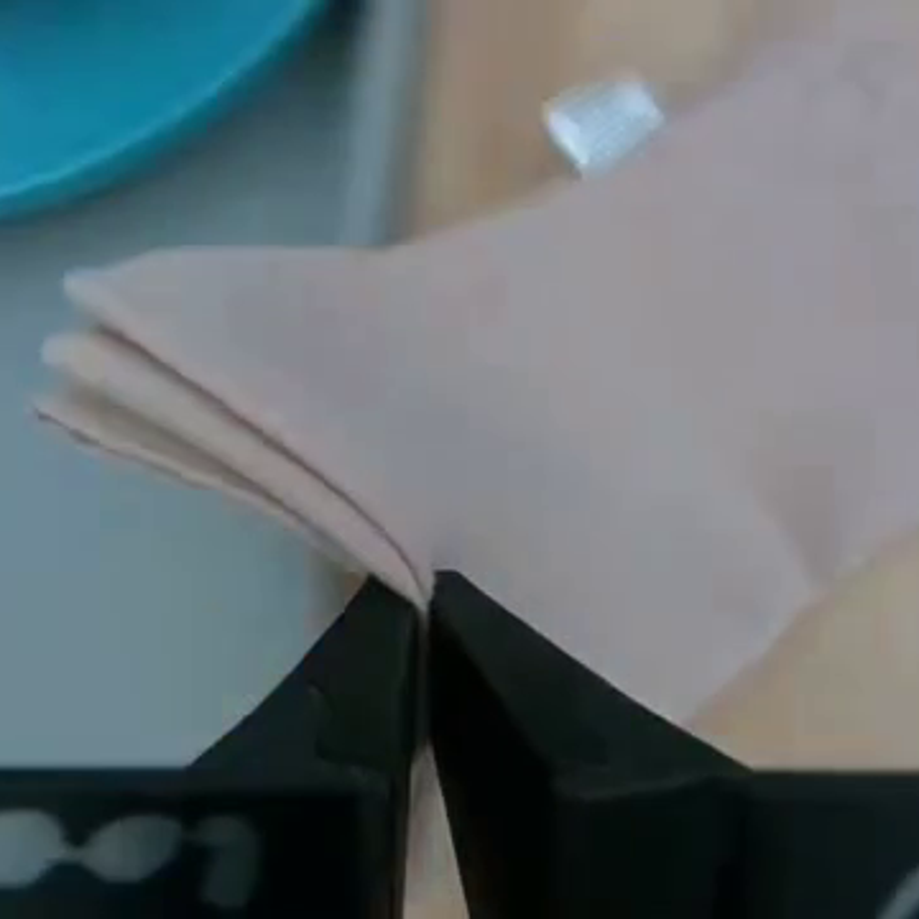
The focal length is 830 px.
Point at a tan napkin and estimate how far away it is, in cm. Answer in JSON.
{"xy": [626, 399], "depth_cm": 18.9}
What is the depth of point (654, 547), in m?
0.18
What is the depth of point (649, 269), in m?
0.20
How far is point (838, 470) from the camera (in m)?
0.19
